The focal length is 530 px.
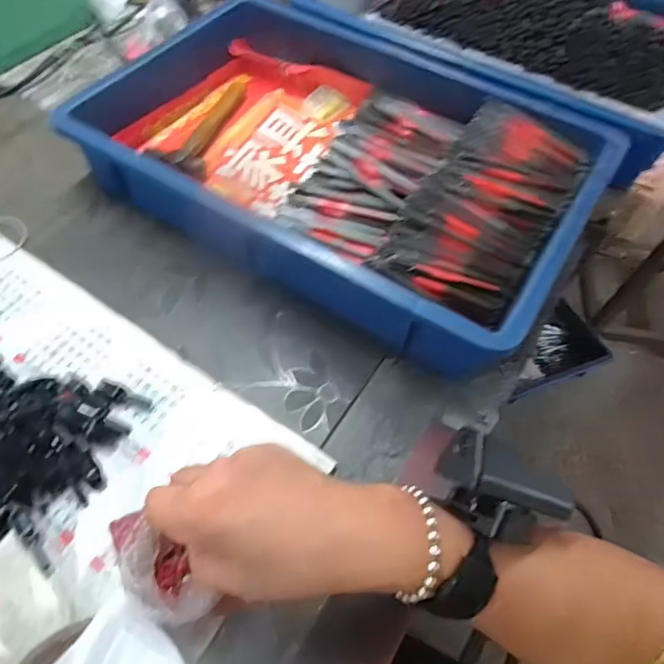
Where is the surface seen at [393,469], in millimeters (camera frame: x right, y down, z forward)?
(43, 98, 382)

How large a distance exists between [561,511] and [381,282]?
179mm

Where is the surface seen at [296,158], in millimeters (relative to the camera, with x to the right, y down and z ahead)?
(-39, -179, 557)

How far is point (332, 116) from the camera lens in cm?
60.6

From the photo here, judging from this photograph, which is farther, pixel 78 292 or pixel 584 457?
pixel 584 457

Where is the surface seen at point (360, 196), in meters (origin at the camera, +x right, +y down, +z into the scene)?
(0.025, -0.127, 0.510)

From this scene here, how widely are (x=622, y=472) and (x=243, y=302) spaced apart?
973 millimetres

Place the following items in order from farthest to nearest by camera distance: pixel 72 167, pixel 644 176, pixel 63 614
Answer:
pixel 644 176 > pixel 72 167 > pixel 63 614

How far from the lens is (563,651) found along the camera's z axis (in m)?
0.283

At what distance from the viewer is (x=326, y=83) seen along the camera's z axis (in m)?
0.611

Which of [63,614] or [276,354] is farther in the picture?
[276,354]

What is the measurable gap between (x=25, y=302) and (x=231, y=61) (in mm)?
368

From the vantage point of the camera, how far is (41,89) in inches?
23.28

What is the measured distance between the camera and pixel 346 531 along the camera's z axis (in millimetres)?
255

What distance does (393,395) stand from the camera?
41.4cm

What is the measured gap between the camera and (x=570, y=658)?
0.927ft

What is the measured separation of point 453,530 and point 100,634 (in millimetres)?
203

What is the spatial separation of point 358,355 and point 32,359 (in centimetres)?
25.6

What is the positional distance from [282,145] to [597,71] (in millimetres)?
385

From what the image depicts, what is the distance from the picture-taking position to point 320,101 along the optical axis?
0.613m

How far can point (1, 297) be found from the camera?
1.410 feet

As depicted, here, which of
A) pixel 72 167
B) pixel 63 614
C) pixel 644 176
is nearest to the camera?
pixel 63 614

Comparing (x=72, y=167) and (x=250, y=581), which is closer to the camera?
(x=250, y=581)
